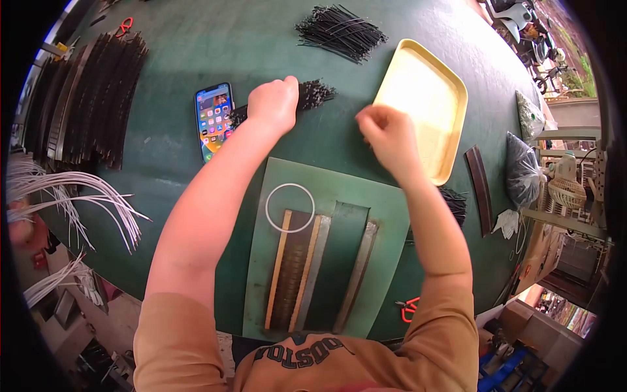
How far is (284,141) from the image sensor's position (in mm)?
340

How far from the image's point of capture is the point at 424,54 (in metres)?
0.335

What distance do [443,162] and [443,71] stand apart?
0.772 feet

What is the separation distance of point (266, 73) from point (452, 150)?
0.425m

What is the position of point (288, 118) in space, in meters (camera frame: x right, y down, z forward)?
(-0.034, -0.104, 0.269)

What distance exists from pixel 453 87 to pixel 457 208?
0.309 meters

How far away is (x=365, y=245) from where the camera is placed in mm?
367

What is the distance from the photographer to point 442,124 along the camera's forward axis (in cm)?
37.1

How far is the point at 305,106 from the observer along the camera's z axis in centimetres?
30.3

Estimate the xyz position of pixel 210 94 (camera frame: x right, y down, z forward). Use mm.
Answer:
(-182, -175, 297)

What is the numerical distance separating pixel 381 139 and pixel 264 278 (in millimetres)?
307

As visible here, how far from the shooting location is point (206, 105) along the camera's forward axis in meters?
0.299

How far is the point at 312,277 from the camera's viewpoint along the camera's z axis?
1.175 ft

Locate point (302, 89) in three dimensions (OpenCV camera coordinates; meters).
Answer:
(-0.014, -0.161, 0.287)

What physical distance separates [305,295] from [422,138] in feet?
1.307

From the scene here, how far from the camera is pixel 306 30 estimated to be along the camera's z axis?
30.7cm

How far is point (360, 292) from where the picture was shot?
377 millimetres

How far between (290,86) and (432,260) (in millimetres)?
339
